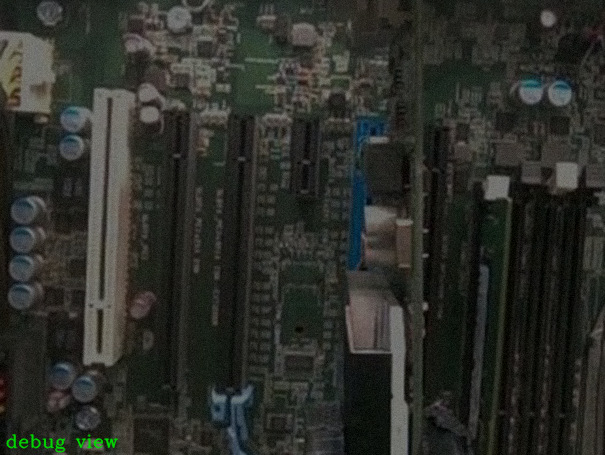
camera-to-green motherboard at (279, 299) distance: 0.247 meters
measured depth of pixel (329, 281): 0.246 meters
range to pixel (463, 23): 0.237 meters
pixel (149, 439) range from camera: 0.251 meters
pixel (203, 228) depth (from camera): 0.245 meters
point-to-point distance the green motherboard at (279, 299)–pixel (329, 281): 0.018 meters
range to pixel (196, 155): 0.243 meters
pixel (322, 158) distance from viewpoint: 0.243 meters
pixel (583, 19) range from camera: 0.235 meters
